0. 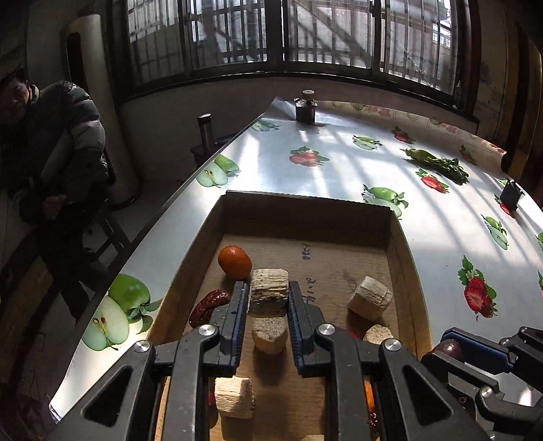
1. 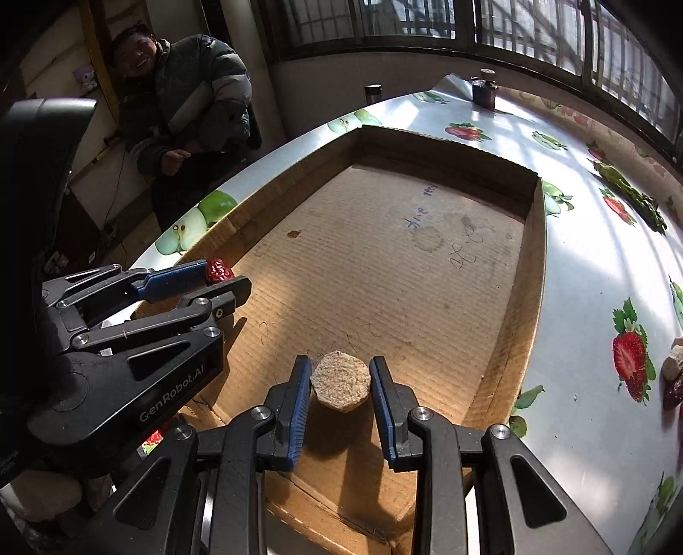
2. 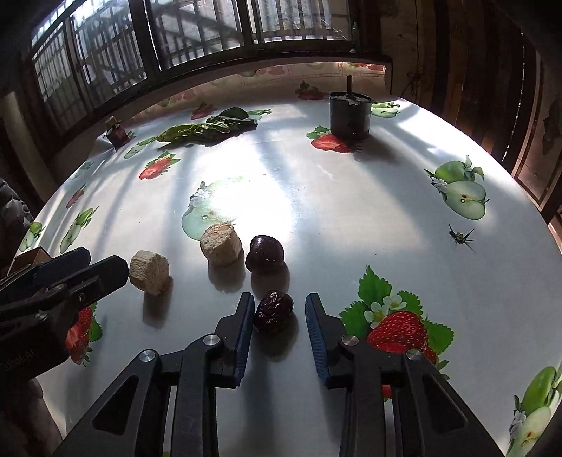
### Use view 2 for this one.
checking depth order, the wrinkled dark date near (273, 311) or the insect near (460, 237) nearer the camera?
the wrinkled dark date

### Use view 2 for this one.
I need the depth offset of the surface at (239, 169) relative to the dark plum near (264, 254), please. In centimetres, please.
~10.0 cm

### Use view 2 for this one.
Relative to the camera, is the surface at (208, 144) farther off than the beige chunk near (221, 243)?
yes

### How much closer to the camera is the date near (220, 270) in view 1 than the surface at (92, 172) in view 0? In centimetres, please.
44.9 cm

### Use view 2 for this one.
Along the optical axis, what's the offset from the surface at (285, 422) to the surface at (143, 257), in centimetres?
~4.8 cm

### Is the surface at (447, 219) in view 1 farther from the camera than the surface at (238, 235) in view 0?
no

